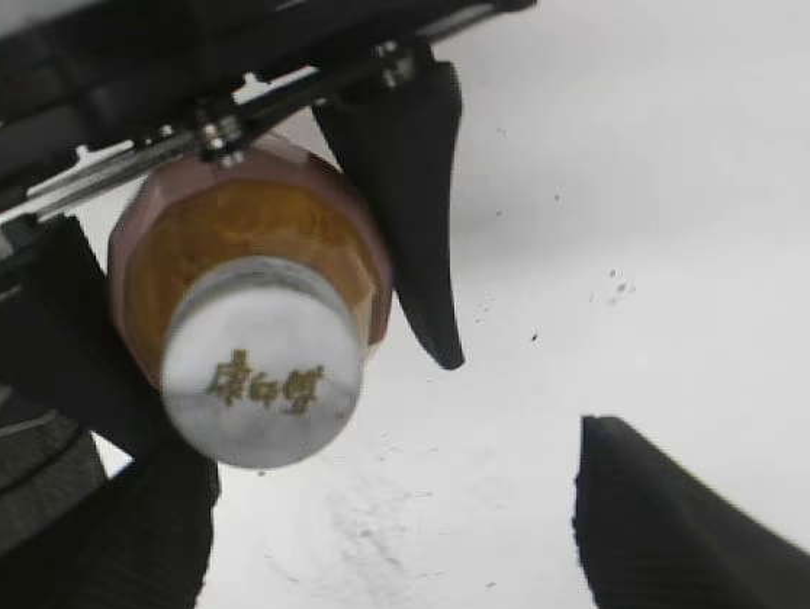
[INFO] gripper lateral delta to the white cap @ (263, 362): 0.020 metres left.
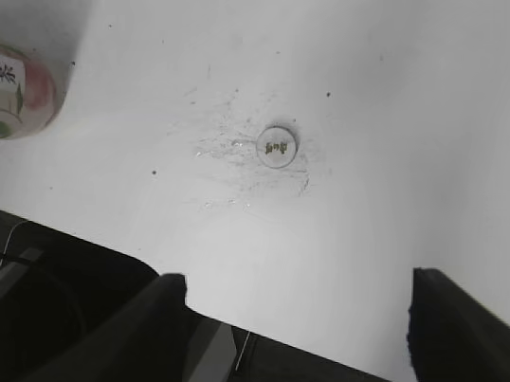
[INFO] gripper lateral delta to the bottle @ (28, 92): 0.168 metres left.
